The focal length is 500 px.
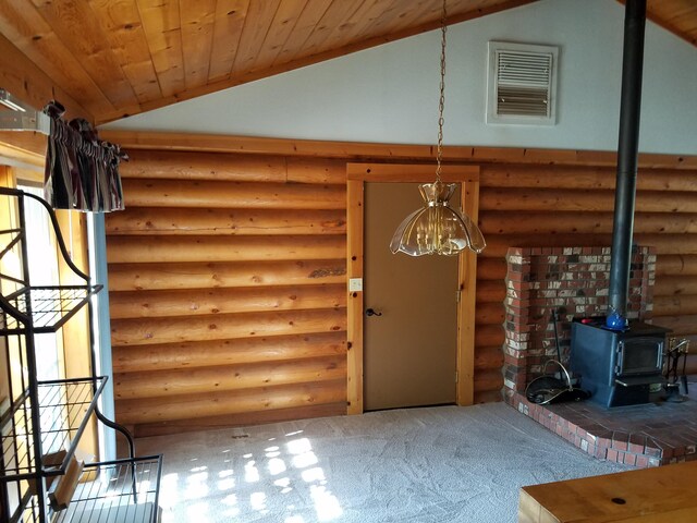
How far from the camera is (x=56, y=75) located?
7.61 ft

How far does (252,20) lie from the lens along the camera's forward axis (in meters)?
2.47

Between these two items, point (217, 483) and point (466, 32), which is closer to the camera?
point (217, 483)

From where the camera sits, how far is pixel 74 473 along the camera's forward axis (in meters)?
1.61

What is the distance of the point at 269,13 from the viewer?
248 cm

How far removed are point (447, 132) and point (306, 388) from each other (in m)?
2.46

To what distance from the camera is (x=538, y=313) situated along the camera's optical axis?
14.8 ft

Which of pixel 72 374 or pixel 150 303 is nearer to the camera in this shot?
pixel 72 374

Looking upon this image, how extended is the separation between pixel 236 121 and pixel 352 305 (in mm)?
1712

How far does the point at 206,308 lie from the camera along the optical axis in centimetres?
393

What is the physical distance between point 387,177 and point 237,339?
1.79 m

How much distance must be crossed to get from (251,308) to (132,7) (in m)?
2.56

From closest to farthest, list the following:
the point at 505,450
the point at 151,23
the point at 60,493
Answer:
the point at 60,493
the point at 151,23
the point at 505,450

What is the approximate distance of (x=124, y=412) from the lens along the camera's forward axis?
388cm

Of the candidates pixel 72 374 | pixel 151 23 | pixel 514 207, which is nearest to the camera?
pixel 151 23

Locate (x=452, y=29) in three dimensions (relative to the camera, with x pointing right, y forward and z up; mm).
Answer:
(856, 4148, 1904)

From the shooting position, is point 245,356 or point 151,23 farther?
point 245,356

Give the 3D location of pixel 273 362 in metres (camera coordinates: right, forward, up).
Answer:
(-0.61, 4.15, -0.83)

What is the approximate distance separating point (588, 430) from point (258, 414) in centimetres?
254

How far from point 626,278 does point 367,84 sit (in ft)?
8.62

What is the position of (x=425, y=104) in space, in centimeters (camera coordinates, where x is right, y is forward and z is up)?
(63, 416, 130)

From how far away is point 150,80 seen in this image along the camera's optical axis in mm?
2992

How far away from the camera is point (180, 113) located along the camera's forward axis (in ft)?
12.0
